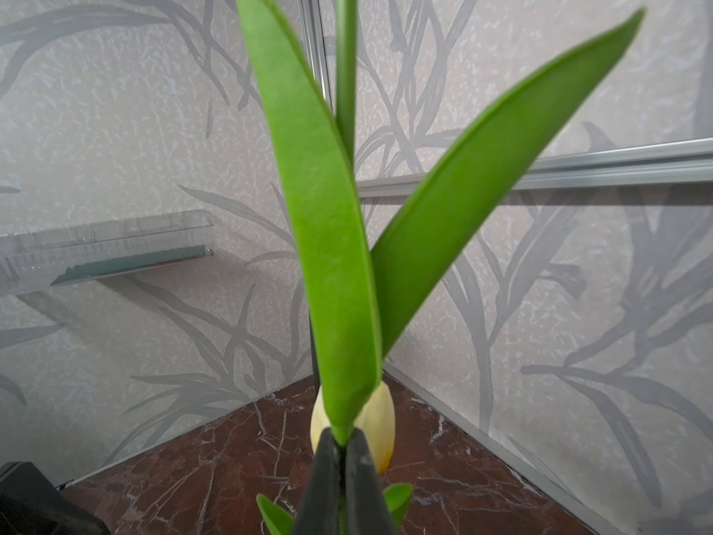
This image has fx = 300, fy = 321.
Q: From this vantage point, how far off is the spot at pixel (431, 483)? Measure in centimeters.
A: 43.5 cm
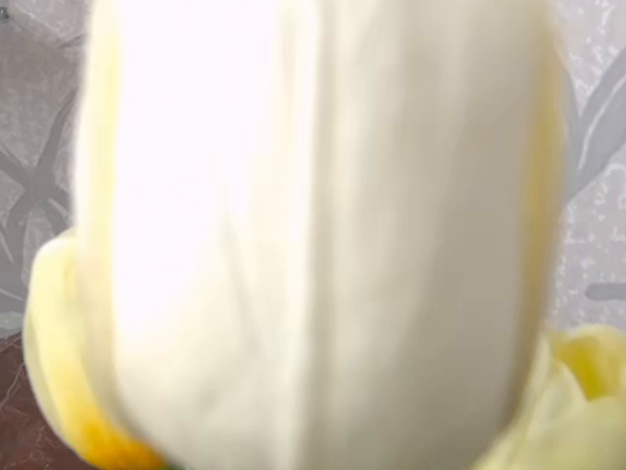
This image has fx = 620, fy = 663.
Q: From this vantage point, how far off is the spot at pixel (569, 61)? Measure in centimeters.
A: 47.7 cm
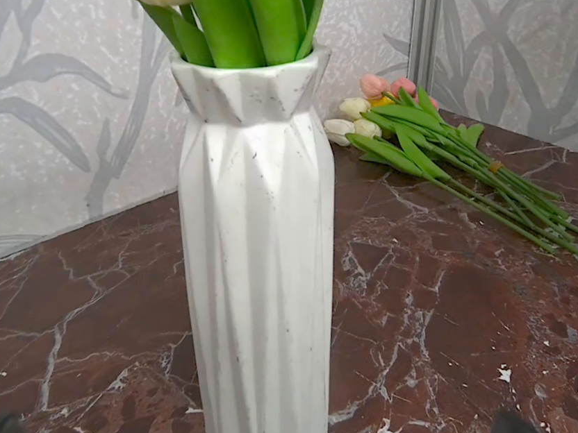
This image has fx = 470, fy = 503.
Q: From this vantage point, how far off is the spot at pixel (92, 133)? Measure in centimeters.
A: 53.8 cm
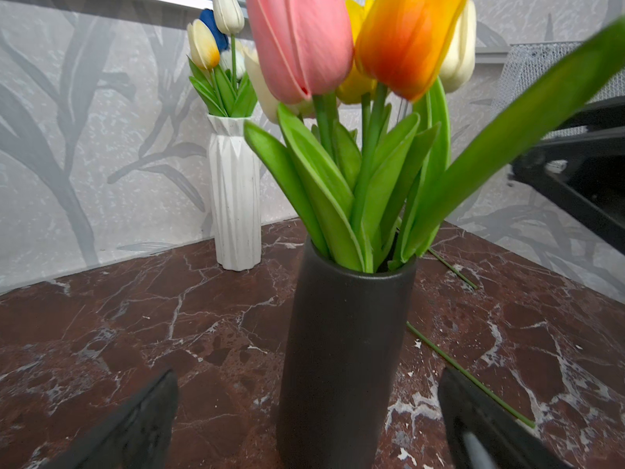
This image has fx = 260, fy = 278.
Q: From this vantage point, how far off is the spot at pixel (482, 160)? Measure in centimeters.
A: 10.2 cm
